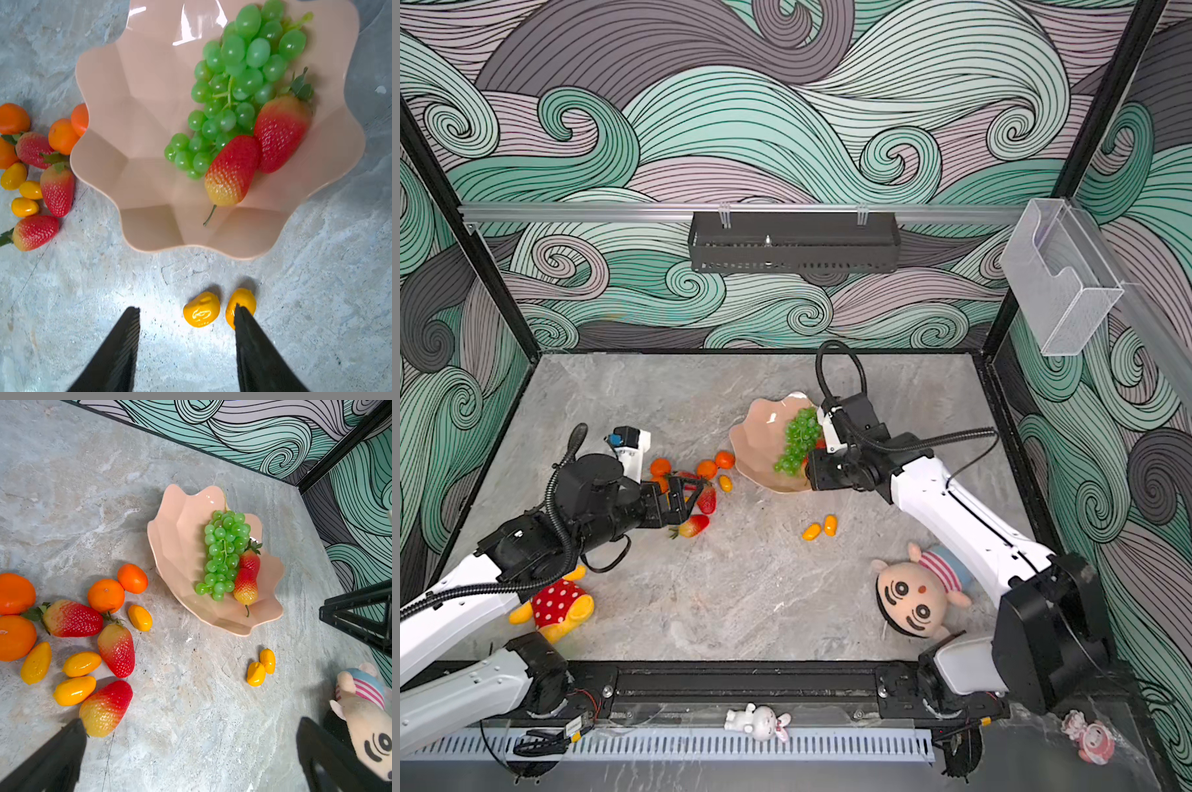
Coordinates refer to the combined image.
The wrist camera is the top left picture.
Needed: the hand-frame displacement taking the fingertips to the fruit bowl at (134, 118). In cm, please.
left by 5.3 cm, up by 4.7 cm, forward by 19.3 cm
